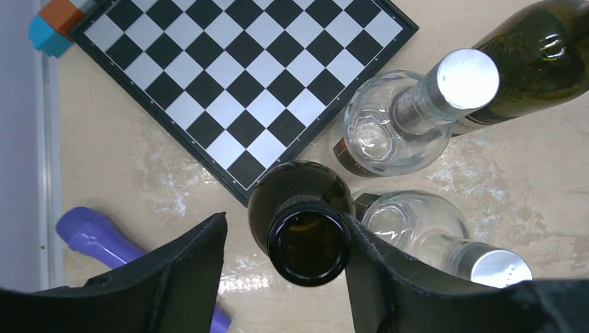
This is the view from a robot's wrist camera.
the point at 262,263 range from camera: 38.1cm
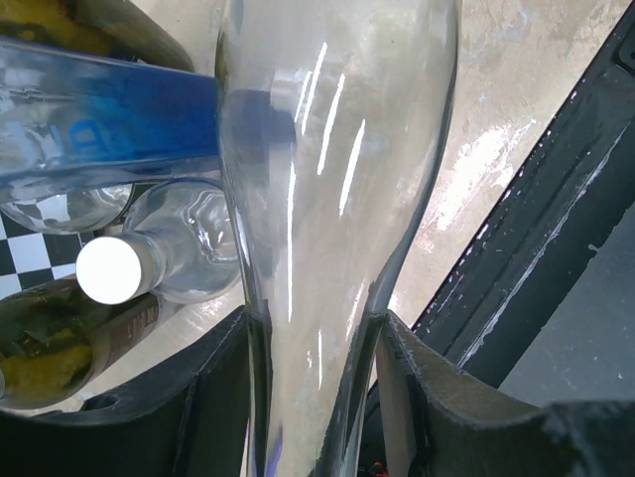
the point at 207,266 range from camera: 28.6cm
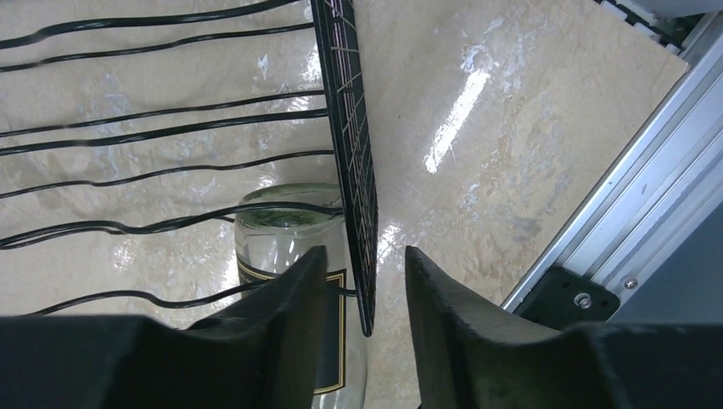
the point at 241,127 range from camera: 26.5cm
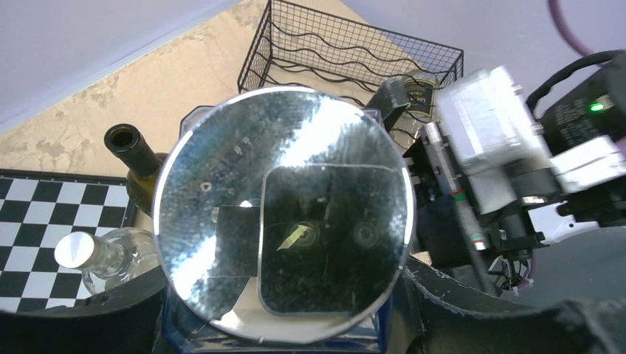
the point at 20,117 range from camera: 56.9cm
